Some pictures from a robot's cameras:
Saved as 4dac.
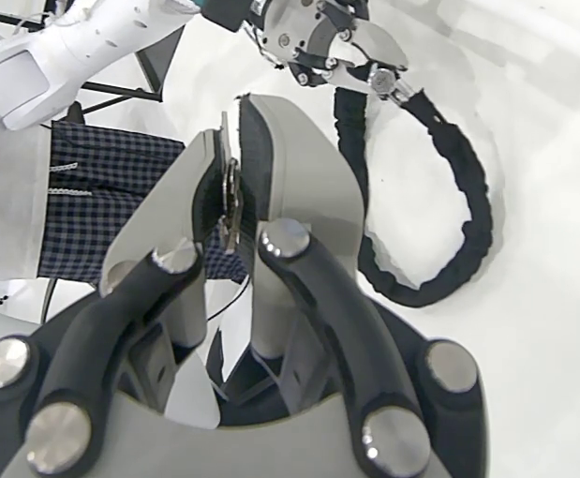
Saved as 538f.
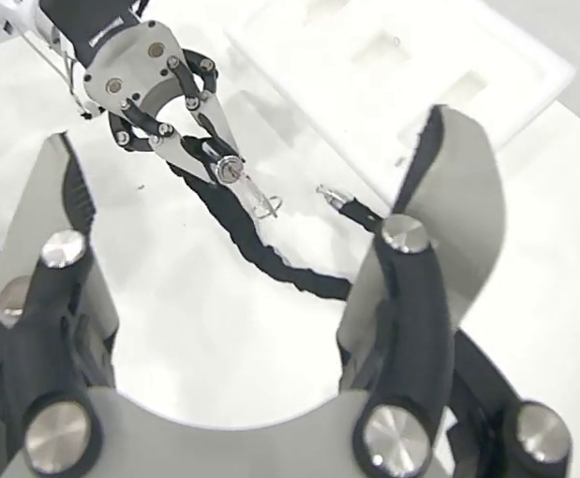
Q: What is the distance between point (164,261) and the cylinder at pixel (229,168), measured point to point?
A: 10.2 inches.
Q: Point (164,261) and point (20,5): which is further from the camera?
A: Point (164,261).
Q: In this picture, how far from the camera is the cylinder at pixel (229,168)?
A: 11.3 inches.
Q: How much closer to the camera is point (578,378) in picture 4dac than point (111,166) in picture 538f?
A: 7.8 inches.
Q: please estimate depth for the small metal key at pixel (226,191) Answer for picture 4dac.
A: 4.6 inches.
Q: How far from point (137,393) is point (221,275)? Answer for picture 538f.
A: 5.9 inches.
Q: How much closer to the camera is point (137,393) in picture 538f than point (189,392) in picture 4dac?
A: 4.7 inches.
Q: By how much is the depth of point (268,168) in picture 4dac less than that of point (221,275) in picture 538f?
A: 15.5 inches.
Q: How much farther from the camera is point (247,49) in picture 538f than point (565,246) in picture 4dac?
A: 5.3 inches.
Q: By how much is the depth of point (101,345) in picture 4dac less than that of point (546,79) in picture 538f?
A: 13.0 inches.
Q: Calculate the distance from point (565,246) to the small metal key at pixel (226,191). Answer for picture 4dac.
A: 12.4 inches.
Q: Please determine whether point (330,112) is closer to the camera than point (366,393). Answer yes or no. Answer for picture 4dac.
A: No.
